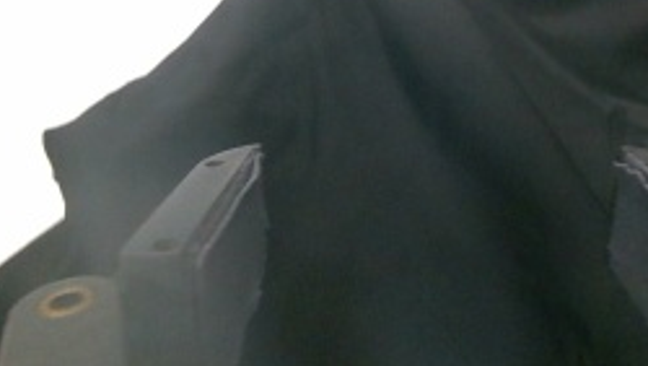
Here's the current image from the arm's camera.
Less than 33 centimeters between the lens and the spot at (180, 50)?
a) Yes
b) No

a) Yes

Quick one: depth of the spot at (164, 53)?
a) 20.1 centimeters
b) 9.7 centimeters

a) 20.1 centimeters

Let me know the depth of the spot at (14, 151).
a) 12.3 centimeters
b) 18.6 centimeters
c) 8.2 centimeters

b) 18.6 centimeters

